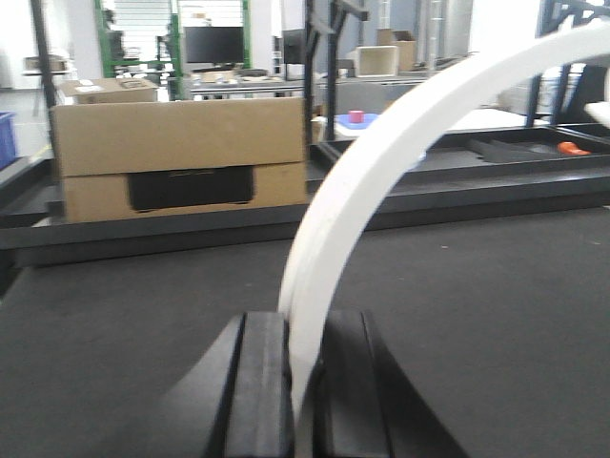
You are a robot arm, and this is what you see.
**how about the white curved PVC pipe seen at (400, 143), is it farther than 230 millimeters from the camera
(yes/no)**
no

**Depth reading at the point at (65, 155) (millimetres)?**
It's about 814 millimeters away.

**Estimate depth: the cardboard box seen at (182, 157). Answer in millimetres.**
852 millimeters from the camera.

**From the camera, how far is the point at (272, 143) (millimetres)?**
Depth: 886 millimeters.

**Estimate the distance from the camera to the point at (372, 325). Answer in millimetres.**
The camera is 98 millimeters from the point at (372, 325).

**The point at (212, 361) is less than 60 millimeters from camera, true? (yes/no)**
no

